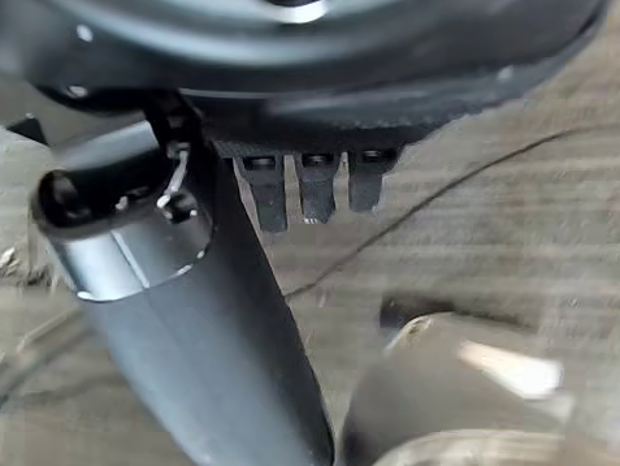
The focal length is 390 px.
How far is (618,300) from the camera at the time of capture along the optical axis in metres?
0.576

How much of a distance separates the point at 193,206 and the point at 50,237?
2.4 cm

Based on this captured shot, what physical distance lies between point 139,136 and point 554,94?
0.690m

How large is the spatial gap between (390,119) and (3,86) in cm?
6.1

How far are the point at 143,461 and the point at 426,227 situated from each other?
71.9 cm

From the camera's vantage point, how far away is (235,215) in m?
0.075

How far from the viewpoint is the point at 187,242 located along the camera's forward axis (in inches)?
2.52

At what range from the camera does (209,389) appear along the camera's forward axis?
0.078 metres

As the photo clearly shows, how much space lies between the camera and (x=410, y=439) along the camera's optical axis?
177 mm

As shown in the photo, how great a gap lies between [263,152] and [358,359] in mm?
624

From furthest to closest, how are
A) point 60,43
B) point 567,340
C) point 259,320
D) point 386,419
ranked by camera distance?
point 567,340 > point 386,419 > point 259,320 > point 60,43

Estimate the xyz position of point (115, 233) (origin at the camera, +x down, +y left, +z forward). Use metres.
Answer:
(0.000, 0.030, 0.058)

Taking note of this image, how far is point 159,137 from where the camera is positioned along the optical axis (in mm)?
60

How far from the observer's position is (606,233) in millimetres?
582

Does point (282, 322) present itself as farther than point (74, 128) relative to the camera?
Yes

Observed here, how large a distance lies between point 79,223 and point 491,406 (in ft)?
0.693

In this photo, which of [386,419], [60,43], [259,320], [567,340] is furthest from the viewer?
[567,340]

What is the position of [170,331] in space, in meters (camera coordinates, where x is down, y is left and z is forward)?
(0.018, 0.026, 0.069)

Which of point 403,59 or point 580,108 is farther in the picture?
point 580,108

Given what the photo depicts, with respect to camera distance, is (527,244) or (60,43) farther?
(527,244)

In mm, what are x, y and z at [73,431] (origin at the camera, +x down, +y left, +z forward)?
(445, 531, 806)

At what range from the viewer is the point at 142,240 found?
0.197ft

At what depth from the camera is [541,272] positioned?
598 millimetres
